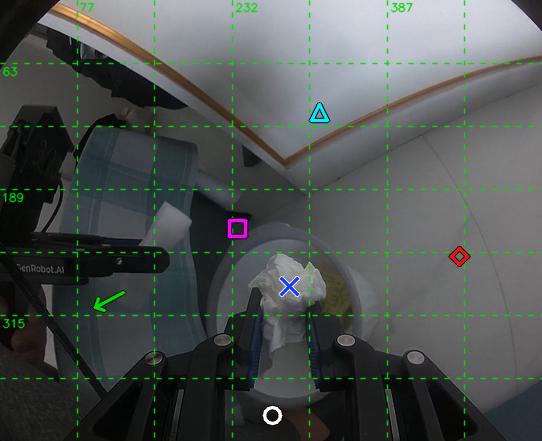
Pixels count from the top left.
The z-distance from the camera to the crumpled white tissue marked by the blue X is 0.11 metres.
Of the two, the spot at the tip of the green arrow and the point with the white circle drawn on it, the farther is the point with the white circle drawn on it.
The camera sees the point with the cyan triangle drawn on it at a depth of 0.32 metres.
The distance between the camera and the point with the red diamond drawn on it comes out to 0.29 metres.
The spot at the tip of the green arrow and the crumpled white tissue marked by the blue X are 0.23 metres apart.
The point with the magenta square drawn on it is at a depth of 0.59 metres.
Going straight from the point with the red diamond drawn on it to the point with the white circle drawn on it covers 0.40 metres.
